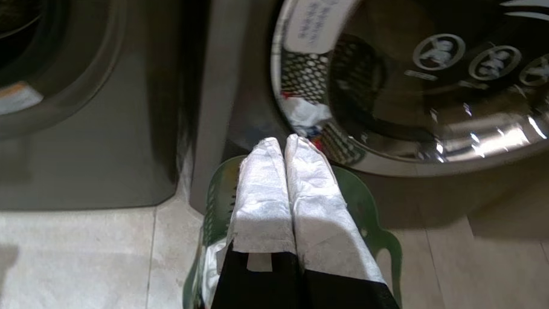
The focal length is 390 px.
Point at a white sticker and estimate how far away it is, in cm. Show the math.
Position in the image: (319, 8)
Edges: (297, 1), (344, 25)
Span in pixels = √((344 − 297)² + (25 − 1)²) = 53 px
Real span ≈ 5.7 cm
Distance from the camera = focal length × real span / span in pixels = 390 × 5.7 / 53 = 41.9 cm
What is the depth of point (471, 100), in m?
0.527
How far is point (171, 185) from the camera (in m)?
0.844
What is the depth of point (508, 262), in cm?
99.2
